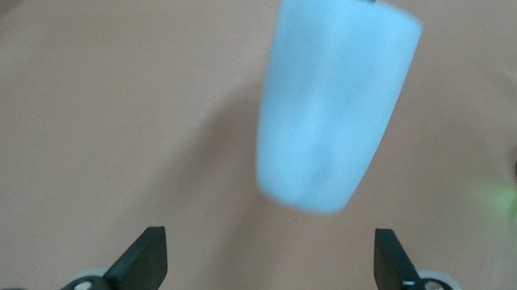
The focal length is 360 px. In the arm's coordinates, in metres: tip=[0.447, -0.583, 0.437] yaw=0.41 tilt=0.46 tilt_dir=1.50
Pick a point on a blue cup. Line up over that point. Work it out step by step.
Blue cup: pixel (342, 47)
Spot straight below the gripper: (228, 237)
Error right in the picture ≈ 0.038 m
Error up in the picture ≈ 0.103 m
Picture right, in the arm's axes = (cos(yaw), sin(yaw)) = (cos(0.41), sin(0.41)) = (0.917, 0.399)
Picture up, in the arm's axes = (-sin(yaw), cos(yaw)) = (-0.399, 0.917)
Move = error right × picture right + error up × picture up = 0.038 × (0.917, 0.399) + 0.103 × (-0.399, 0.917) = (-0.006, 0.110) m
Target = tip + move = (0.447, -0.583) + (-0.006, 0.110) = (0.441, -0.473) m
Distance to move = √((-0.006)² + 0.110²) = 0.110 m
Lined up before the move (within 0.02 m)? 0.110 ≥ 0.02, so no
